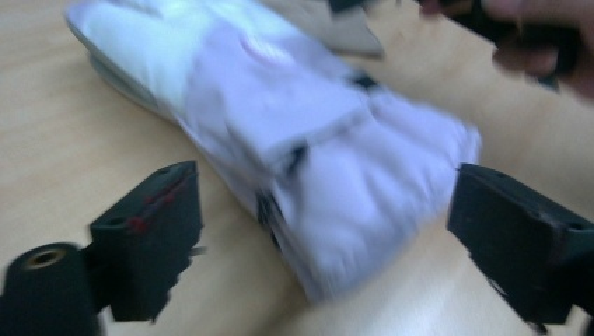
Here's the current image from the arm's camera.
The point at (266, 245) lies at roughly 17.0 cm from the camera.
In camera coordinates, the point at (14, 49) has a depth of 22.9 cm.
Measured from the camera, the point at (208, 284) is 15.3 cm away.
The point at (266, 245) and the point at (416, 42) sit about 28.4 cm from each other.
